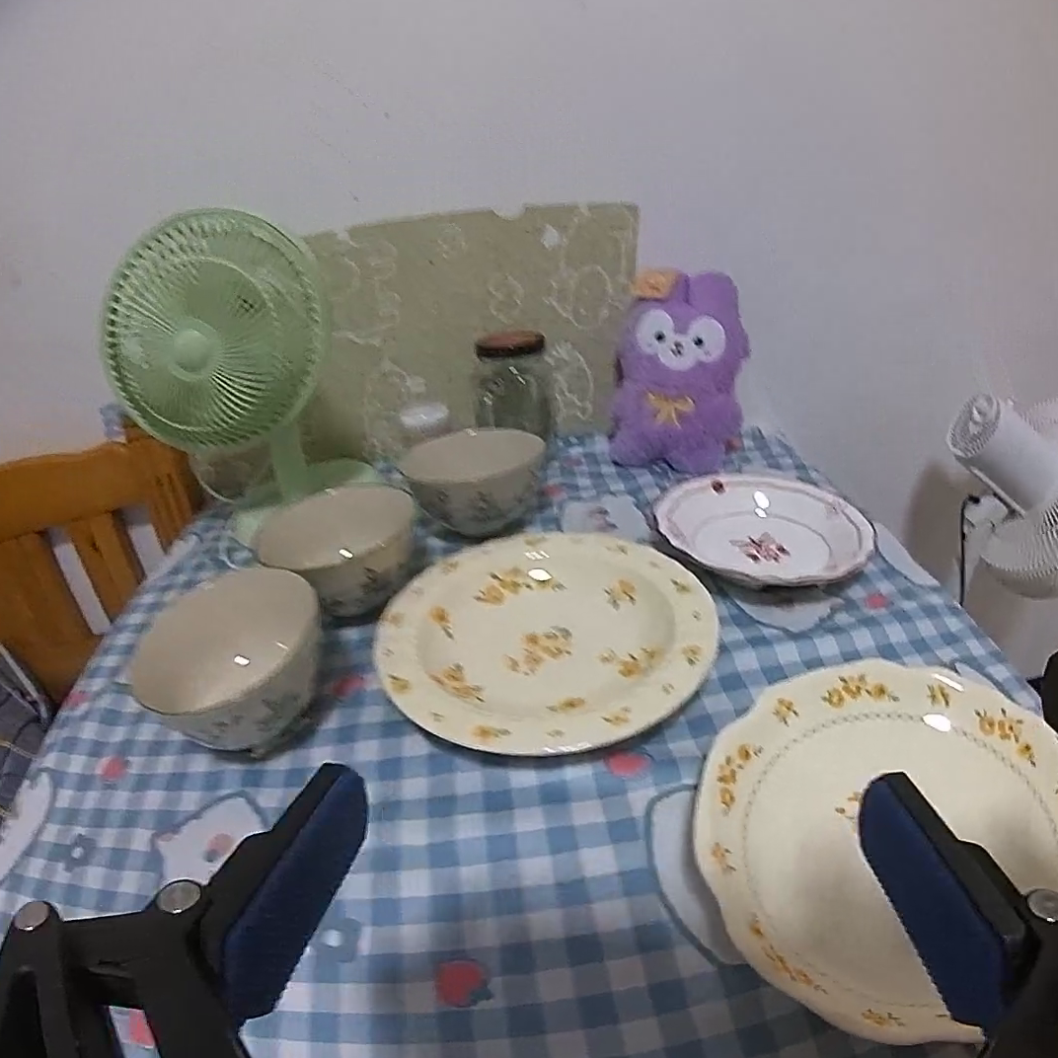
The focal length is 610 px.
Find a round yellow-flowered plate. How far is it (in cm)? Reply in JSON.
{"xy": [547, 655], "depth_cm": 37.9}
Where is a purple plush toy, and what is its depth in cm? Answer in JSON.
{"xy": [680, 372], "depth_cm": 57.4}
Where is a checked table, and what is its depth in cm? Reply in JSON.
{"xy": [505, 895], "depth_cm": 24.8}
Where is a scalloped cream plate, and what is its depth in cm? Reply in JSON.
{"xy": [801, 846], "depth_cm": 25.8}
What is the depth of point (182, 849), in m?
0.250
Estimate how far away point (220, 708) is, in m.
0.248
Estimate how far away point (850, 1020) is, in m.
0.162
